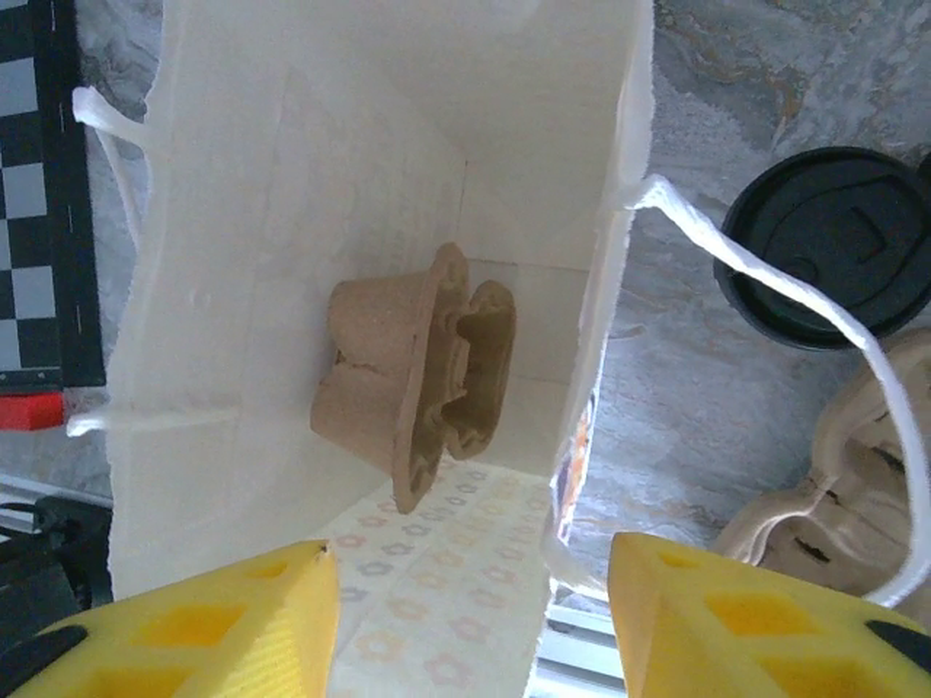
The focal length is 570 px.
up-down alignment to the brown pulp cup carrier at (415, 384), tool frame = Down 22mm
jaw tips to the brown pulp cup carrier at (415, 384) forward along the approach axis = 102mm
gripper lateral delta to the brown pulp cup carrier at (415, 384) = Left 19mm
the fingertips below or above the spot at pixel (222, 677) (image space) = Above
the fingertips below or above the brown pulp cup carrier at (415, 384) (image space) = Below
